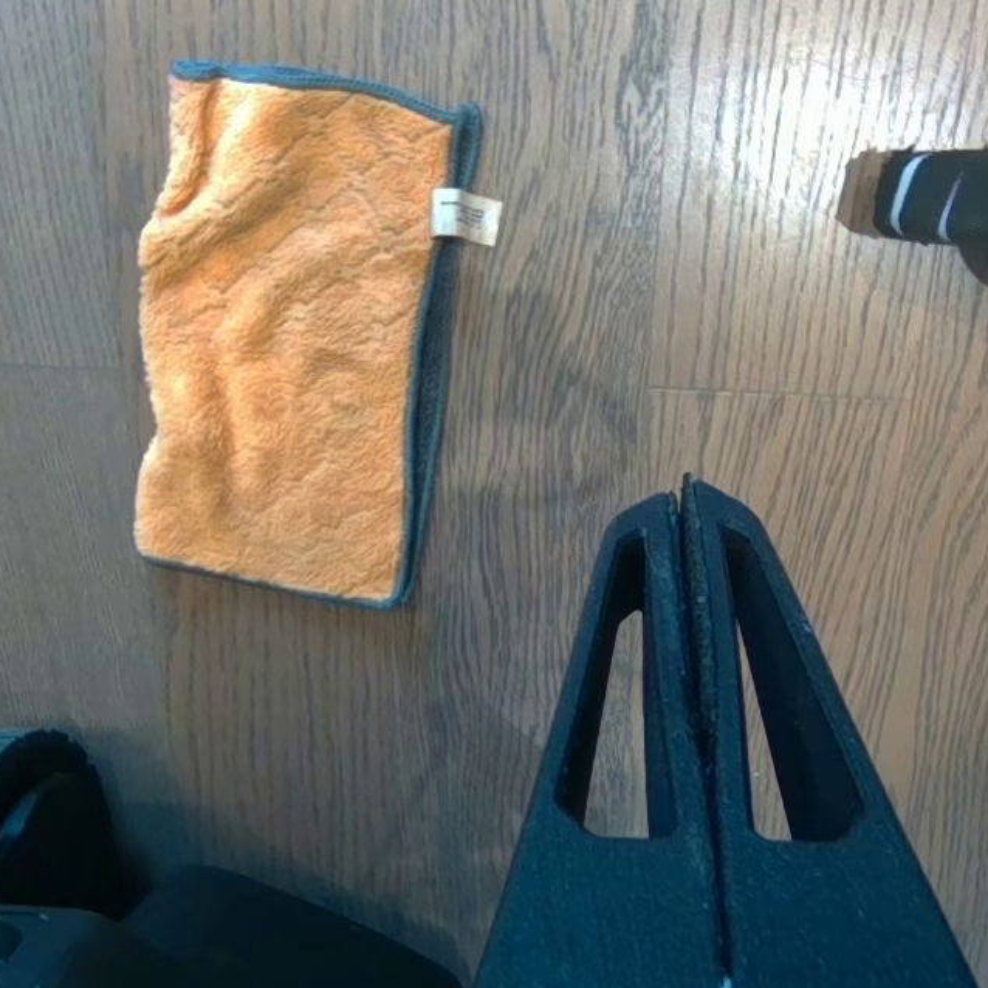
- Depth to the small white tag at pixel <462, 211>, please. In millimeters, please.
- Looks like 437 millimeters.
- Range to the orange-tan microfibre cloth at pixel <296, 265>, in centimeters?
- 44.7 centimeters or so.
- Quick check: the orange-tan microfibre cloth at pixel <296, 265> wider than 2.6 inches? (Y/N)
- Y
